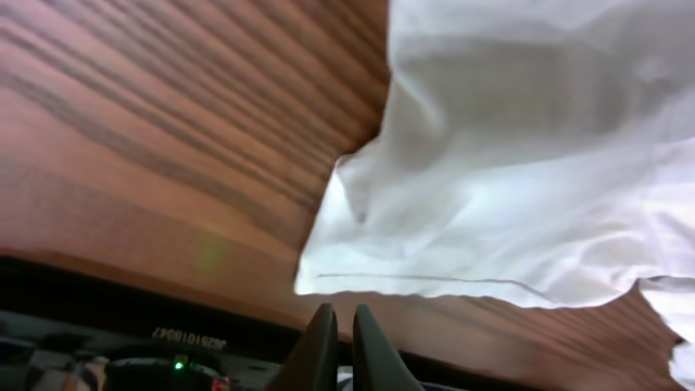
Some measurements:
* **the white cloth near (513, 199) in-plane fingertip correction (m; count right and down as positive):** 0.07, 0.00
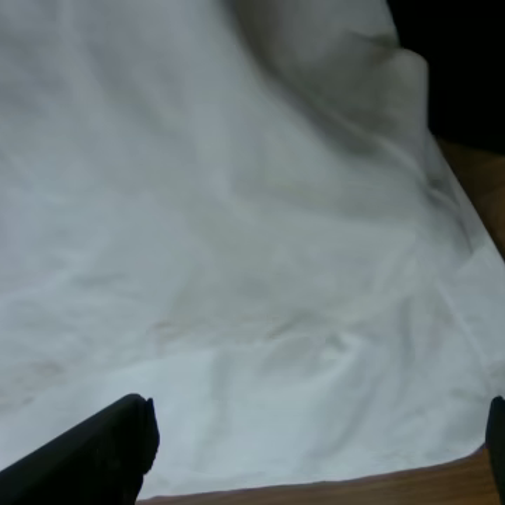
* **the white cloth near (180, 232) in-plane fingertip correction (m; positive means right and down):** -0.06, 0.00
